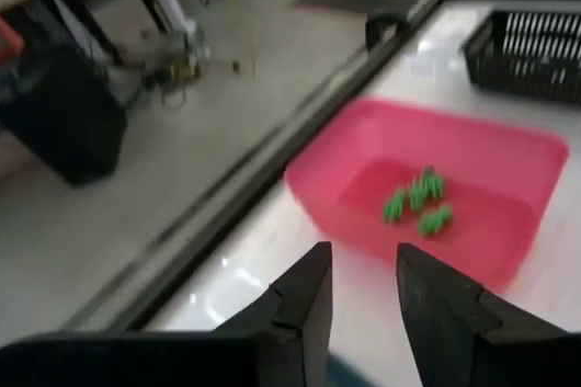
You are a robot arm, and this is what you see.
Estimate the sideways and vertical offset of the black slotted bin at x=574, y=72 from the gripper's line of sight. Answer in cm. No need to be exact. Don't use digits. right twenty-two centimetres, up five centimetres
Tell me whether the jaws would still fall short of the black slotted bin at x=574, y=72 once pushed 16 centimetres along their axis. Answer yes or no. yes
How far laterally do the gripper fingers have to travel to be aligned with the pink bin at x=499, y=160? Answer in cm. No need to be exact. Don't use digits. right thirteen centimetres
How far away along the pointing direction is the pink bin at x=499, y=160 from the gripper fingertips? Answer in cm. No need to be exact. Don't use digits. nineteen centimetres
